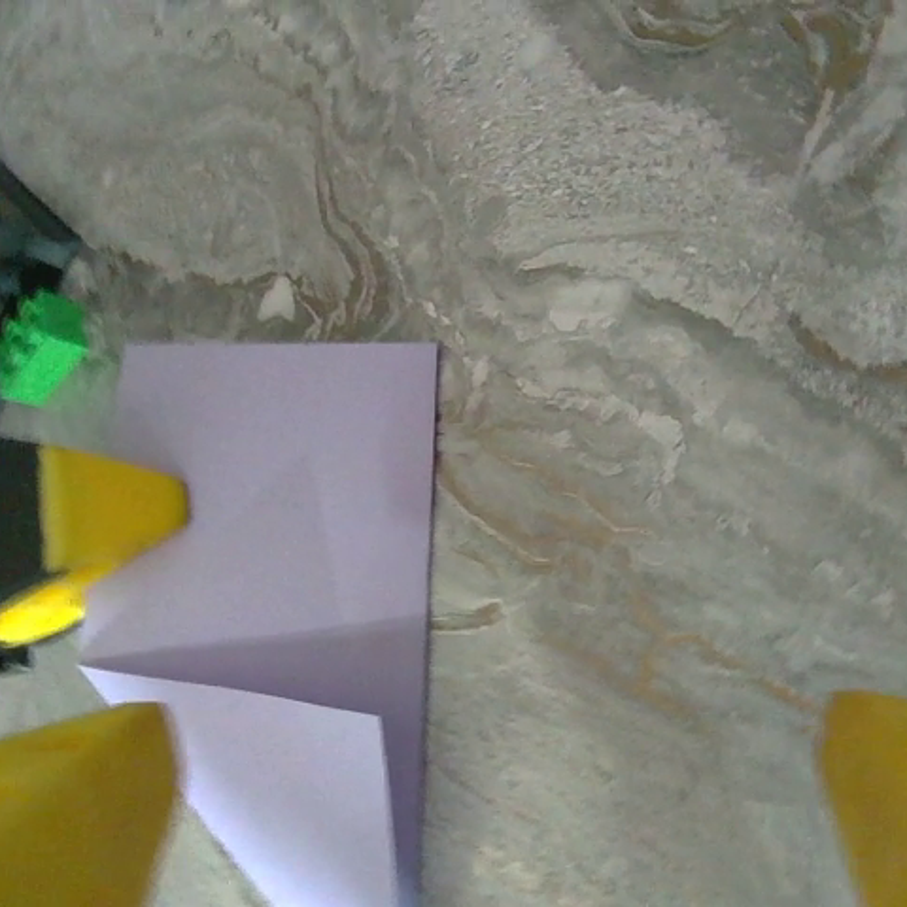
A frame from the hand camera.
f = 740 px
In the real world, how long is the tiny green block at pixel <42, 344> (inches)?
2.3 inches.
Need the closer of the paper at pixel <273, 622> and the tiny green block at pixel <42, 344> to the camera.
The paper.
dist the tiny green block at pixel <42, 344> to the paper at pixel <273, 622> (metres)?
0.215 metres.
